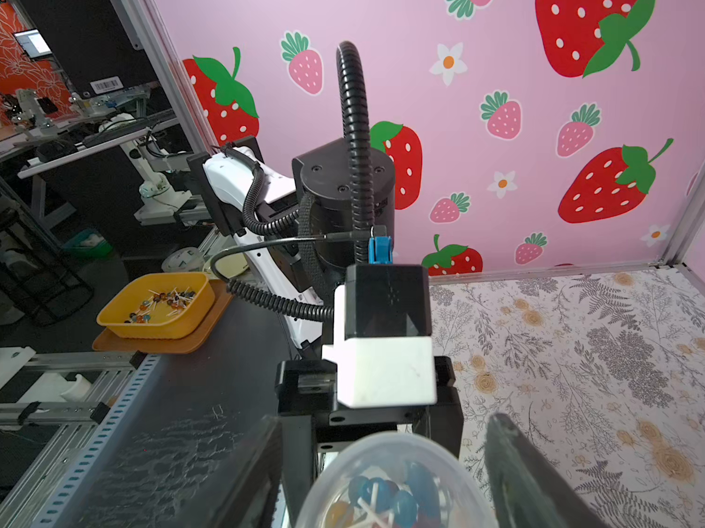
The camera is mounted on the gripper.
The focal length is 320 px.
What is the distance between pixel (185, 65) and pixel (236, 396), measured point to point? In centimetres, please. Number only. 59.2
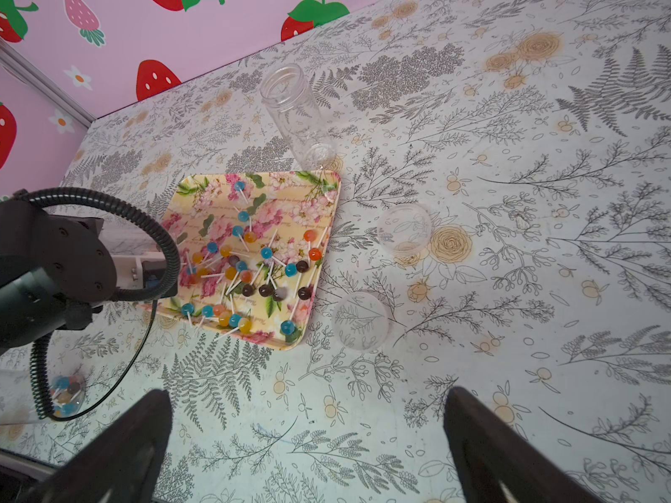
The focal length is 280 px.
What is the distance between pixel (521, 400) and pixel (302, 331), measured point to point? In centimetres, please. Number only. 18.7
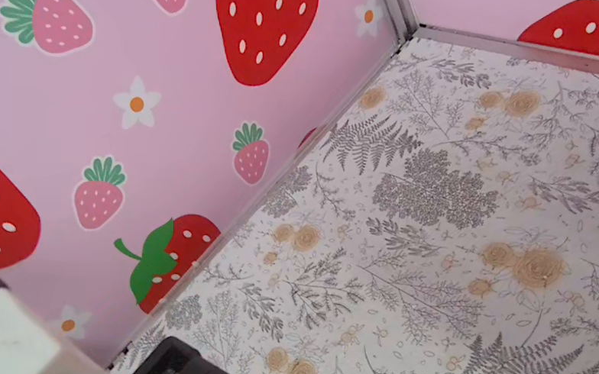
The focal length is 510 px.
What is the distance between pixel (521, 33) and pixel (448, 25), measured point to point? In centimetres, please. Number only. 12.6
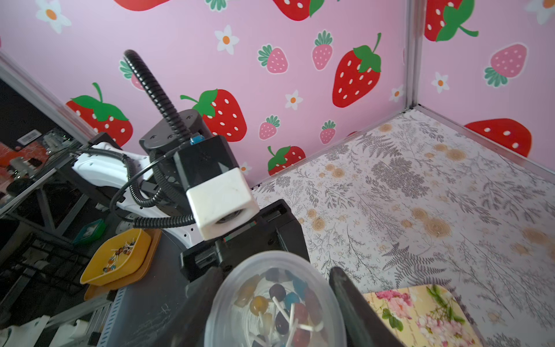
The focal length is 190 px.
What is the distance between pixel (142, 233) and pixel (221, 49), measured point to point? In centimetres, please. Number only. 68.1
